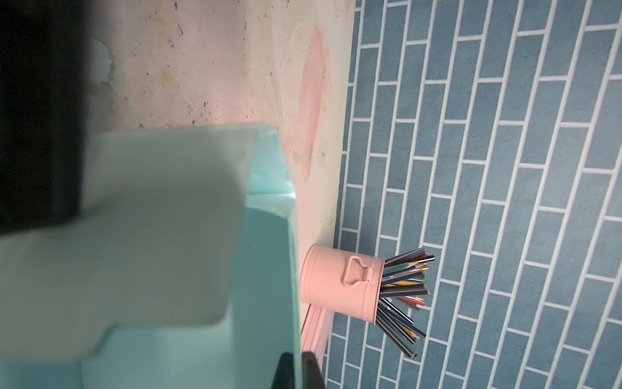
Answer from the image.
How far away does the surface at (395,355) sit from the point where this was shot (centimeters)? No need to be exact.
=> 59 cm
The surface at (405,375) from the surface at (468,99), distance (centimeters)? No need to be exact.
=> 55 cm
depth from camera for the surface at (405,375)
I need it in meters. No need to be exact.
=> 0.59 m
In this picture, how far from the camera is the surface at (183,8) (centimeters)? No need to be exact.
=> 16 cm
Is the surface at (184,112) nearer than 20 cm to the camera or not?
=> yes
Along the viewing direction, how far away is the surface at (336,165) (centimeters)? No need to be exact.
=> 53 cm
